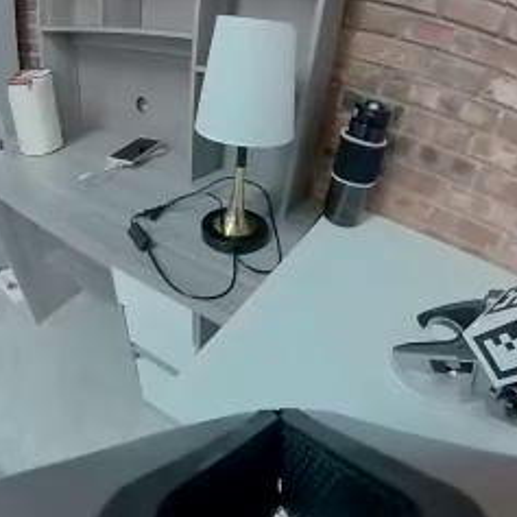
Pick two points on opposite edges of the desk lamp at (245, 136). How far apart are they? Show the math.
Actual span ~ 14.1 cm
Edges: (196, 130), (289, 142)
Span in pixels = sqrt((289 - 196)**2 + (142 - 130)**2) = 94 px
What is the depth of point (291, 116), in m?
0.49
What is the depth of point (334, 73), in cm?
65.0
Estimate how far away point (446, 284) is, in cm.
59.9
